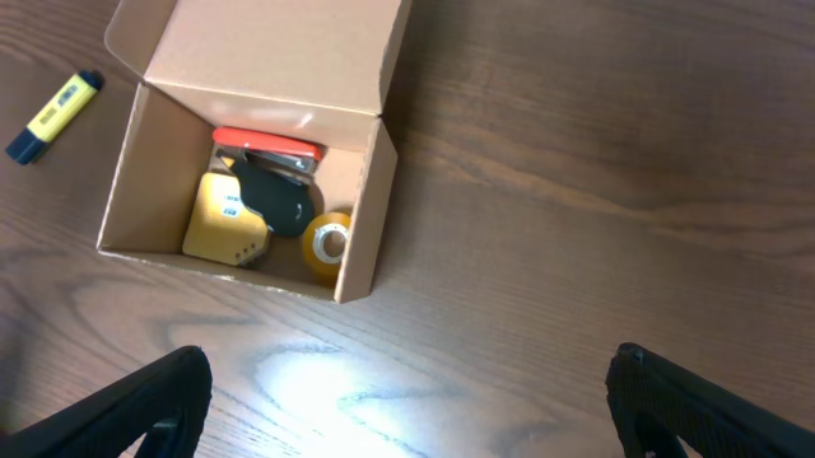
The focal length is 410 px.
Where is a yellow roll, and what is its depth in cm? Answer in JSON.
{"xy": [333, 223], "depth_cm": 36.7}
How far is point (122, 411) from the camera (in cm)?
7.0
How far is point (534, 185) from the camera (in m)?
0.369
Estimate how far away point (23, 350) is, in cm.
41.0
